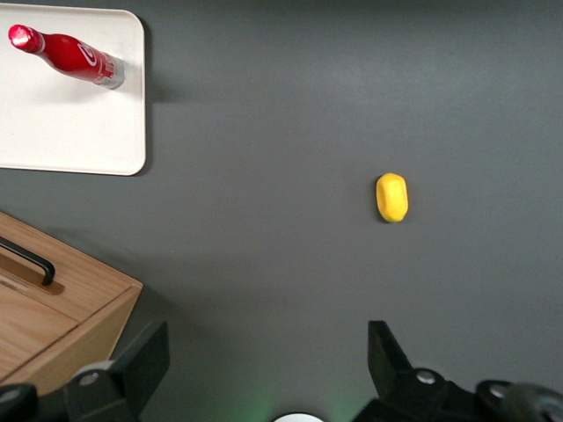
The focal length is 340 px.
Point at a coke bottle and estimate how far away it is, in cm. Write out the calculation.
Location: (66, 59)
Edges: (58, 71), (74, 38)
Size in pixels = √((74 - 58)² + (71 - 38)²) = 37 px
True size ≈ 5.0 cm
Depth = focal length · true size / size in pixels = 340 · 5.0 / 37 = 45.9 cm
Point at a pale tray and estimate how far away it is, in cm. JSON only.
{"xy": [62, 132], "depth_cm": 58.6}
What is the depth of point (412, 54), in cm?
54.7
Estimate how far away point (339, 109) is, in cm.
56.5
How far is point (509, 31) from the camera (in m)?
0.536
